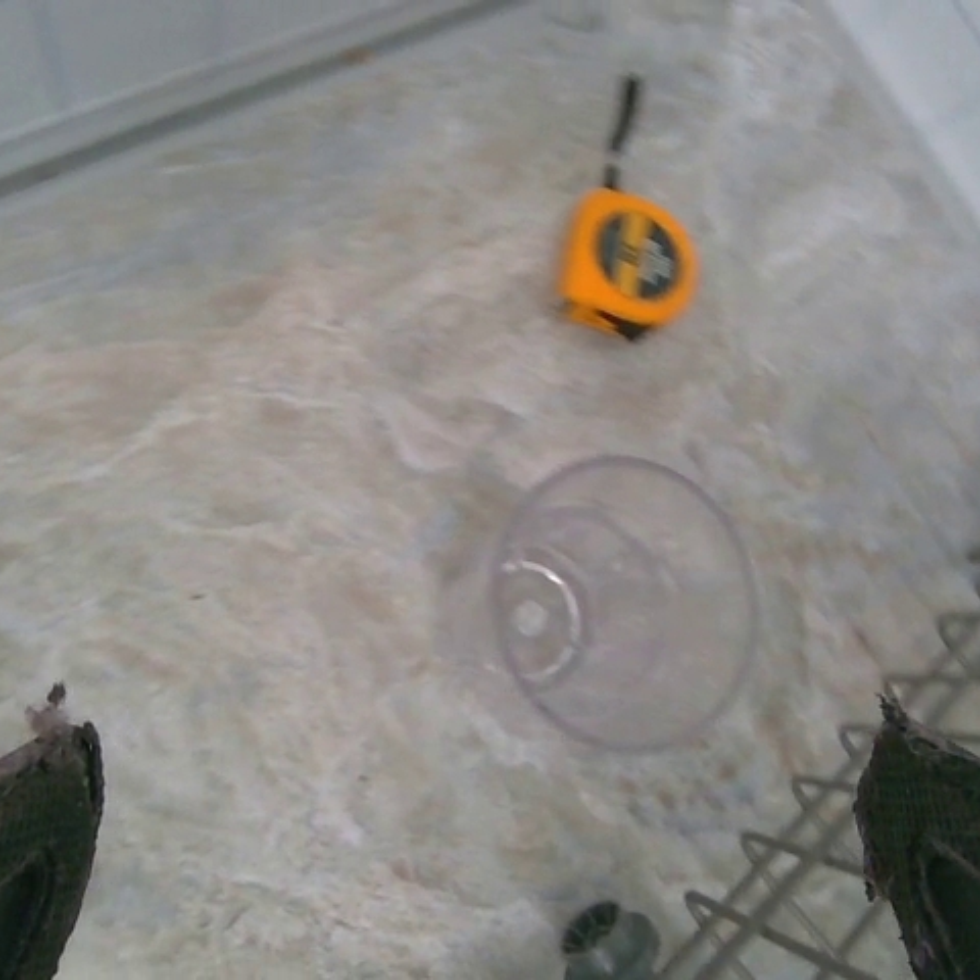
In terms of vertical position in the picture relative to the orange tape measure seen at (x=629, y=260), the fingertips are further down.
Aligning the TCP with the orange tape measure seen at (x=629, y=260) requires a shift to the right.
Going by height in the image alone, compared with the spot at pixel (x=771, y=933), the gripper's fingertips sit higher.
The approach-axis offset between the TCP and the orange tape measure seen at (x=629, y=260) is 10.8 inches.
